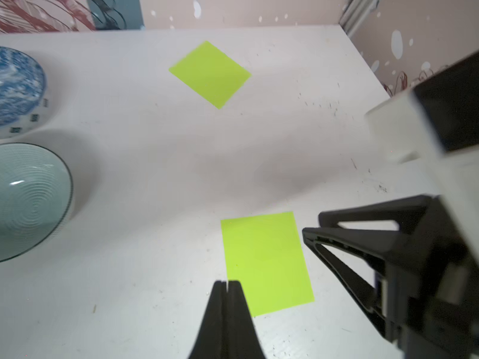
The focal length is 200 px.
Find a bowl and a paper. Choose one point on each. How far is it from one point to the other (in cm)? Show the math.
Bowl: pixel (9, 185), depth ≈ 21.9 cm
Paper: pixel (263, 248), depth ≈ 28.7 cm
Gap in the image plane ≈ 29.9 cm
Depth gap = 28.7 - 21.9 = 6.8 cm
Straight-line distance = √(gap in the image plane² + depth gap²) = √(29.9² + 6.8²) = 30.7 cm
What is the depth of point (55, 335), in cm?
20.5
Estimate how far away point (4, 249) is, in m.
0.189
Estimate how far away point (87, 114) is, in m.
0.302
